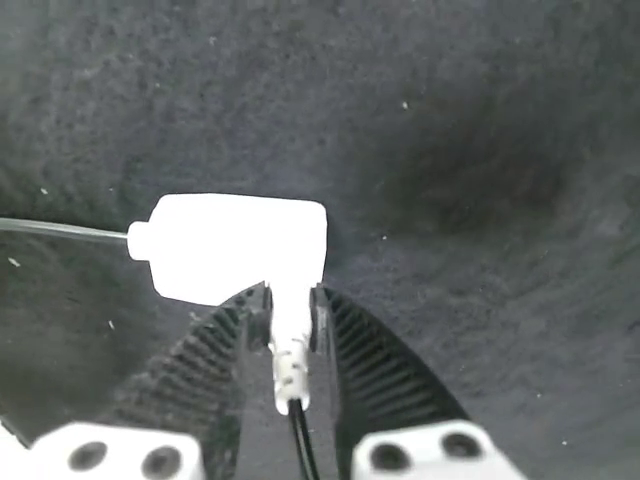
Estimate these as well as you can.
### Is the separation between point (52,265) and the camera under 8cm?
no

### Depth to point (588,362), please.
approx. 17.4cm

### Point (564,28) nearer to the lens than point (526,446)?
yes

### What is the depth value of point (70,31)?
approx. 10.1cm

